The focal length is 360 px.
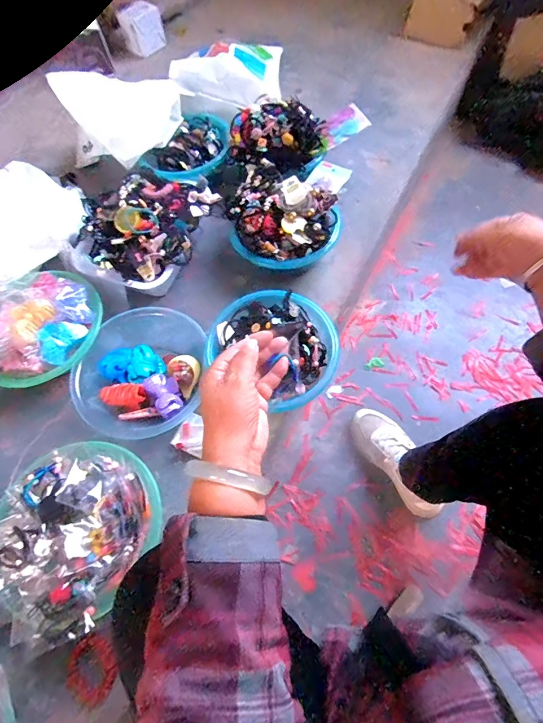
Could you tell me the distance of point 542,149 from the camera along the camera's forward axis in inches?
41.86

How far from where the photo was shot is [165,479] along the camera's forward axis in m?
0.630

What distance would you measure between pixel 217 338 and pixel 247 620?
45.5cm

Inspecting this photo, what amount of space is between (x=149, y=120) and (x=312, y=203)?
18.05 inches

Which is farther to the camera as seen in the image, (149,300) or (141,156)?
(141,156)

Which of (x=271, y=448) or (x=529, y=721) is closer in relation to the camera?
(x=529, y=721)

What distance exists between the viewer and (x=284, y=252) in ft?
2.332

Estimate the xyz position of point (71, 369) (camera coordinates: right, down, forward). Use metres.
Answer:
(-0.349, 0.013, 0.635)

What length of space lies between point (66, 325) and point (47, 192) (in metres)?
0.410

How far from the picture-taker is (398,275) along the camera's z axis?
994mm

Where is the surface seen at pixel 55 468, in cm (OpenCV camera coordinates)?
(-31.7, 15.7, 53.3)

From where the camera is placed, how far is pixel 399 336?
0.920m

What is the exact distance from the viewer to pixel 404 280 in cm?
99.0

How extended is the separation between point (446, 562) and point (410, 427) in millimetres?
267

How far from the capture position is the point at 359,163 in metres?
0.919

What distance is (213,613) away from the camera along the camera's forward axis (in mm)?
250

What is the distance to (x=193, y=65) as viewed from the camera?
869 mm

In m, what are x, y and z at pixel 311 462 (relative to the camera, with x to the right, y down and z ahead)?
(0.088, 0.222, 0.795)

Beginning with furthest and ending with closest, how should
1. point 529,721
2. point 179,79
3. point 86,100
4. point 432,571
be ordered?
point 179,79 → point 86,100 → point 432,571 → point 529,721

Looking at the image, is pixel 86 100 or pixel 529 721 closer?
pixel 529 721

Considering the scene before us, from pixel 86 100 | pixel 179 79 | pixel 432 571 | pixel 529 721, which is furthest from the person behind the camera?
pixel 179 79

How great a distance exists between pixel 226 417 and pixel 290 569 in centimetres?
53.3

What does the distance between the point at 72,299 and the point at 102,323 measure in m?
0.064
